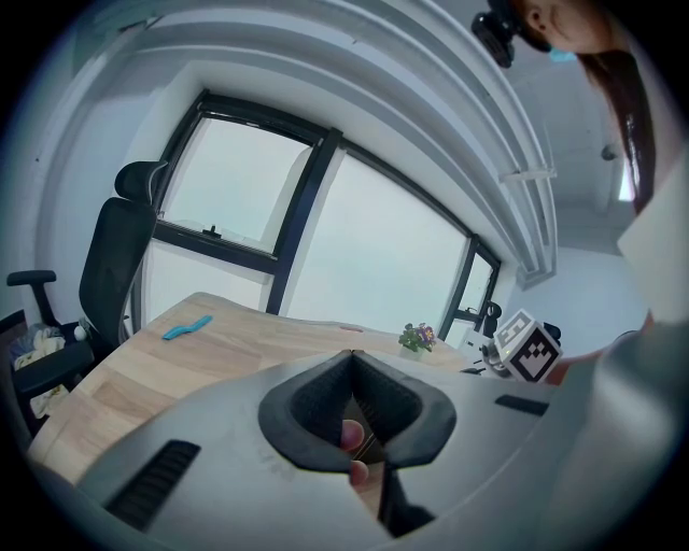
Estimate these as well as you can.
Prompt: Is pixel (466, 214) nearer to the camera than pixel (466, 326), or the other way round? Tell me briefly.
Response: Between pixel (466, 326) and pixel (466, 214), the one that comes first in depth is pixel (466, 214).

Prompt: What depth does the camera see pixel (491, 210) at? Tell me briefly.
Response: Pixel (491, 210) has a depth from the camera of 111.1 cm.

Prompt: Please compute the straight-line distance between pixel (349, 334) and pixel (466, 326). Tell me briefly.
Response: Pixel (466, 326) lies at a distance from pixel (349, 334) of about 198.4 cm.

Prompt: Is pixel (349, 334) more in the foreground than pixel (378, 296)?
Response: yes

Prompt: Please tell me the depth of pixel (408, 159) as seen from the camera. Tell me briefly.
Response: From where the picture was taken, pixel (408, 159) is about 86.5 cm away.

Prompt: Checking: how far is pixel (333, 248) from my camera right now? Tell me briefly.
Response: The estimated depth of pixel (333, 248) from the camera is 103.1 cm.

